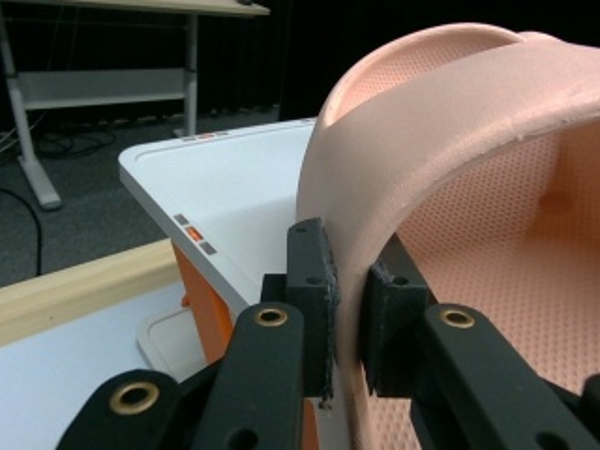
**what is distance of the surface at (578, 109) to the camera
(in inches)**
3 inches.

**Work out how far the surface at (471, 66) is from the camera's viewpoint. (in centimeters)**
10 centimeters.

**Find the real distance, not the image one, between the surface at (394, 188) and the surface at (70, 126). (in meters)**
2.30 meters.

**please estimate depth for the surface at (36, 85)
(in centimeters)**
159 centimeters.

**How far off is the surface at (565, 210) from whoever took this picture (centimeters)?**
19 centimeters.

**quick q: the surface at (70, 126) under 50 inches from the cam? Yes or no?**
No.

